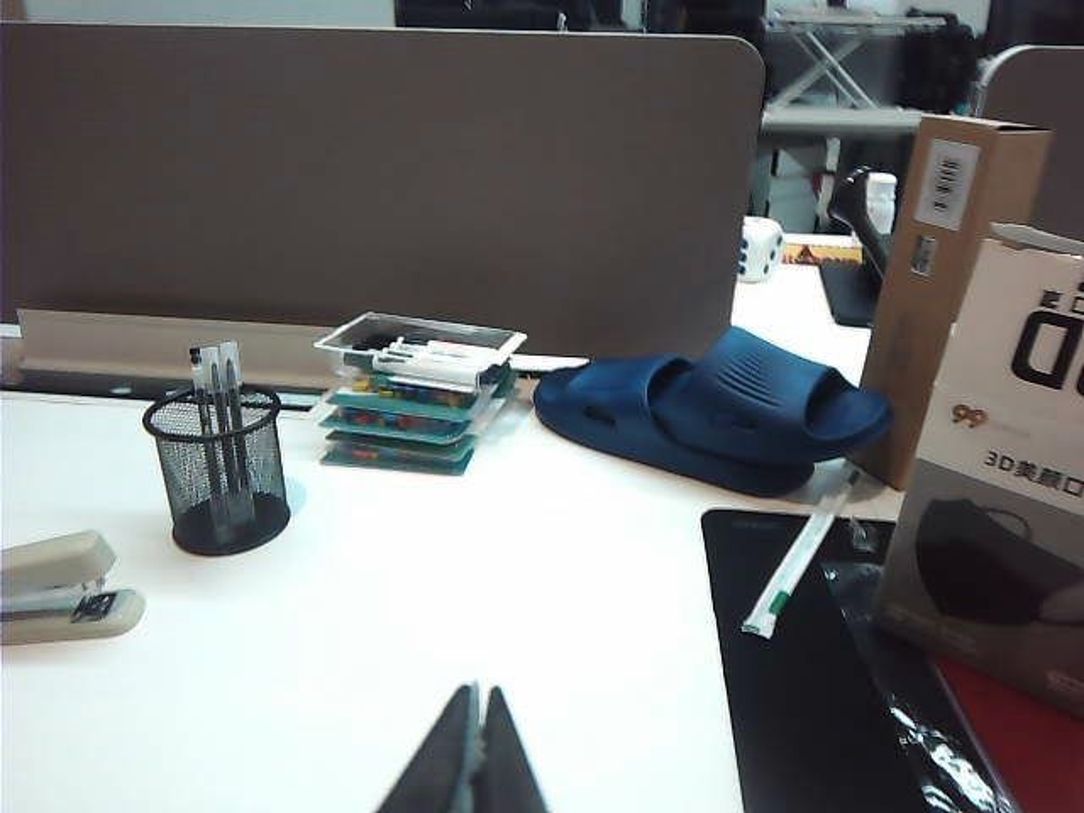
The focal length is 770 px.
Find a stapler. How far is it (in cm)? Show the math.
Location: (58, 600)
Opposite edges: (64, 536), (73, 638)
Size in pixels = √((73 - 64)² + (638 - 536)²) = 102 px
Physical size ≈ 6.6 cm
Distance = focal length · physical size / size in pixels = 770 · 6.6 / 102 = 49.8 cm
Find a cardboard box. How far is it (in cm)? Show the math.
Location: (976, 168)
Opposite edges: (900, 486), (987, 120)
Size in pixels = √((987 - 900)² + (486 - 120)²) = 376 px
Physical size ≈ 29.6 cm
Distance = focal length · physical size / size in pixels = 770 · 29.6 / 376 = 60.6 cm
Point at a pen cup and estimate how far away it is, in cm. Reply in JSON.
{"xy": [224, 475], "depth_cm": 54.5}
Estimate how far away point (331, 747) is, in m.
0.412
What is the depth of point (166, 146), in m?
0.800
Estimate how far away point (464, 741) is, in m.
0.086
